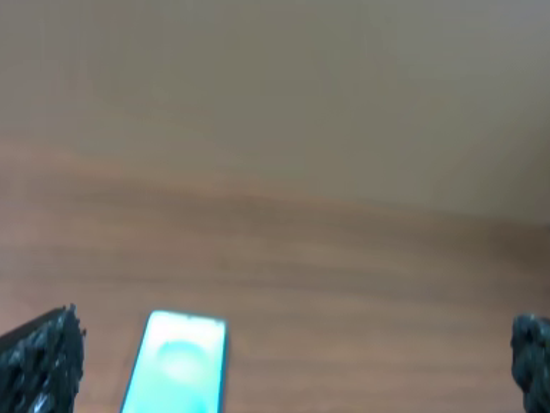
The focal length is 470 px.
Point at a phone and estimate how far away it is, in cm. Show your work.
Location: (173, 396)
Endpoints: (134, 368), (222, 376)
Span in pixels = sqrt((222 - 134)**2 + (376 - 368)**2) = 88 px
Real span ~ 6.8 cm
Distance from the camera = focal length * real span / span in pixels = 470 * 6.8 / 88 = 36.3 cm
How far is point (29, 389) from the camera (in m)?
0.078
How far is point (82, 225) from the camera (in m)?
0.494
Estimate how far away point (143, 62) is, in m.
0.572
